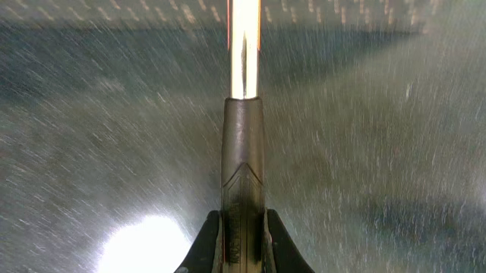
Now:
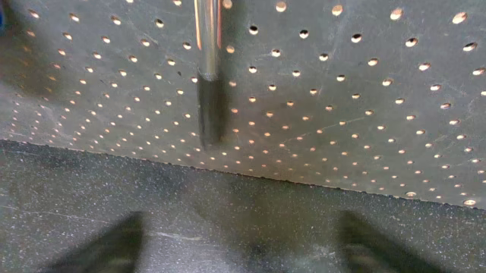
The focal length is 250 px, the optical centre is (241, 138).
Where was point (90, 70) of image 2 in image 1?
out of view
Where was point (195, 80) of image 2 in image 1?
out of view
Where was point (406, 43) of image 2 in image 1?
out of view
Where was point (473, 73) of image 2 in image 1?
out of view
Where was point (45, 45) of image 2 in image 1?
out of view
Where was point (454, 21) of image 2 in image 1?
out of view
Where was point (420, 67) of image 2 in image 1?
out of view
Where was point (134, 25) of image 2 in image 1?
out of view
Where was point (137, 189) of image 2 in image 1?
out of view
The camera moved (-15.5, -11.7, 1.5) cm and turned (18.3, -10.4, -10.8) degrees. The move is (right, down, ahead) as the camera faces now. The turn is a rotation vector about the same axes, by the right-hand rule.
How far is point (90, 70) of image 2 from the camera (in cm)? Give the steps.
Match in image 1: out of view, so can't triangulate
Estimated depth: about 18.4 cm
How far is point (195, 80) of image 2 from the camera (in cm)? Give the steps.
Match in image 1: out of view, so can't triangulate
Estimated depth: about 17.5 cm
